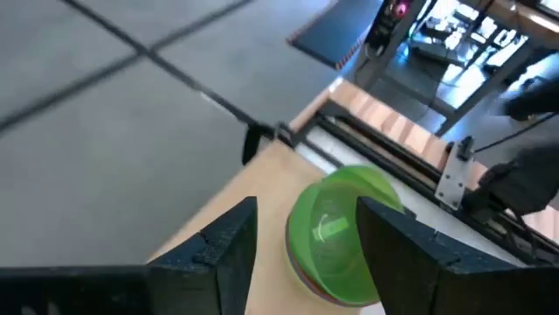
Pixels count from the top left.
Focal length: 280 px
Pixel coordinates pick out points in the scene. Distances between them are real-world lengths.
> I'm wondering how far point (168,82) is from point (424,167).
1.60 m.
> I need to know if point (168,82) is closer than 3 m to the camera. (yes/no)
Yes.
> What's the distance from my viewpoint to point (50,216)?
1.17 m.
> Between point (301,254) and point (97,153), which is further from where the shot was taken?
Point (97,153).
> What depth would a depth sensor at the camera report for point (90,133)?
1.43 m.
